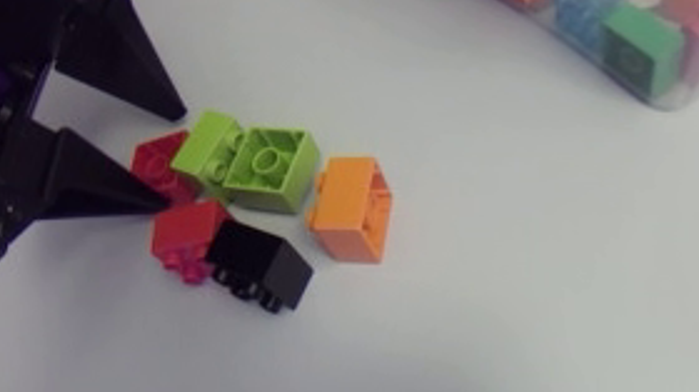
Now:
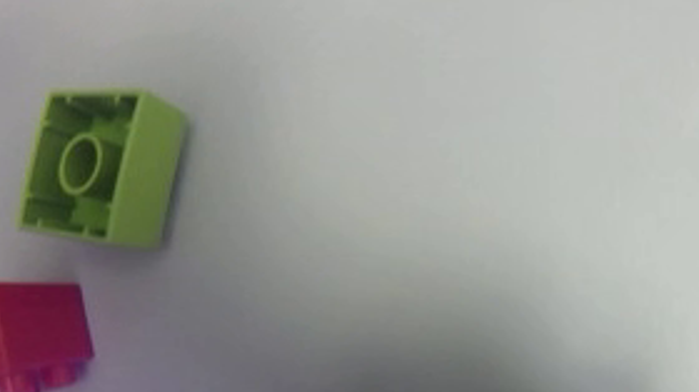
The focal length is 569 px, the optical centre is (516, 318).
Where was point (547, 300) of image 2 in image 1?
[494, 268]
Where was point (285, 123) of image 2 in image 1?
[383, 172]
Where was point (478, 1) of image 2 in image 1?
[487, 129]
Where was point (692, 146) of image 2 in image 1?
[582, 205]
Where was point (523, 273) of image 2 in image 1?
[484, 254]
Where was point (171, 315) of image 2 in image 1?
[299, 251]
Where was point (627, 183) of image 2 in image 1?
[544, 219]
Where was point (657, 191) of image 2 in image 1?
[559, 224]
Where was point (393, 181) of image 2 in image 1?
[430, 205]
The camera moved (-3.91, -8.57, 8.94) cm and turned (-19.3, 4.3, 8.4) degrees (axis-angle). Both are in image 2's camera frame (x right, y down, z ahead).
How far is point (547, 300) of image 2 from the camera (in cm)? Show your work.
In image 1: (494, 268)
Lens distortion: small
With the camera's turn undone = (494, 268) rotated by (19.3, -4.3, -8.4) degrees = (424, 68)
Disparity in y = 68 - 300 = -232 px
Pixels from centre = 68 - 318 = -250 px
Depth = (focal length · move down - pixels from centre · move ahead) / disparity = (569 · (-8.57) - (-250) · 8.94) / (-232) = (-4876.33 - (-2235)) / (-232) = -2641.33 / (-232) = 11.4 cm
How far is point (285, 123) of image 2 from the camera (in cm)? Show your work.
In image 1: (383, 172)
Lens distortion: too large to triangulate
Depth ≈ 11.1 cm
